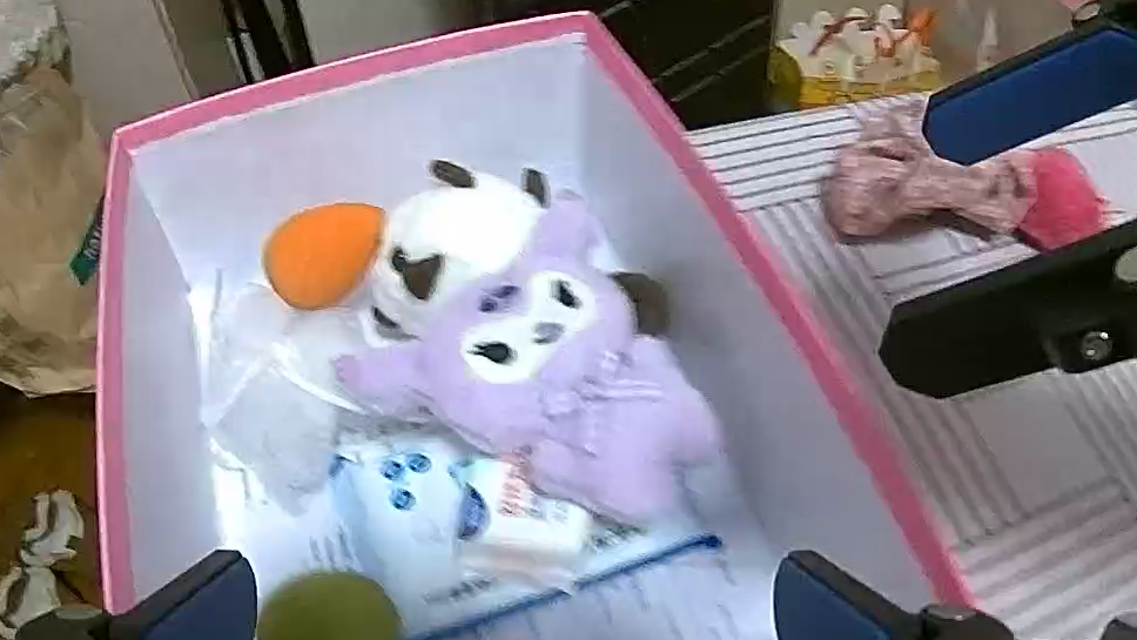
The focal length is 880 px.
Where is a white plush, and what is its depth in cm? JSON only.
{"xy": [451, 221], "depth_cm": 32.3}
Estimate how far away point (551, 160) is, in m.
0.389
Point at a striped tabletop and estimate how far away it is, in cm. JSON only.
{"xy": [1121, 550], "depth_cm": 28.3}
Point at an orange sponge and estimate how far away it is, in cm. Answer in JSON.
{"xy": [322, 253], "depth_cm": 33.9}
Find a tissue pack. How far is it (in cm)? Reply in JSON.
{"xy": [463, 526], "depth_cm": 27.9}
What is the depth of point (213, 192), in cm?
35.1
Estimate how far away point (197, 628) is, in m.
0.113
